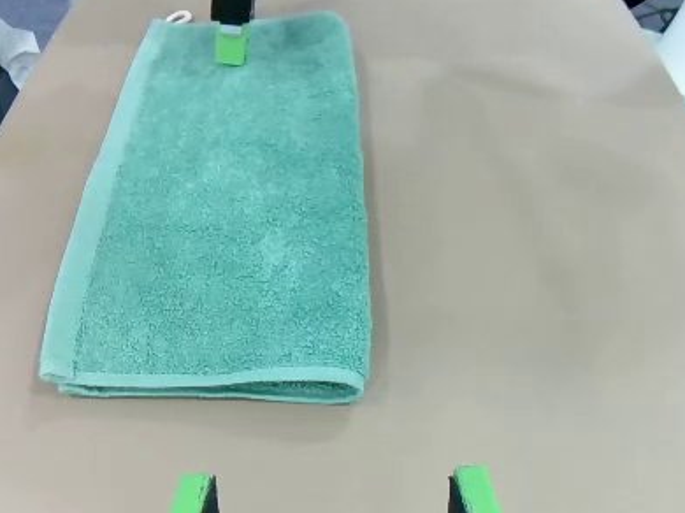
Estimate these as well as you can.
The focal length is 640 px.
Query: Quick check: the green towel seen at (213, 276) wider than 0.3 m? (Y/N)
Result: N.
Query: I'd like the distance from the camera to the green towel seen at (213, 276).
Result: About 35.8 cm.
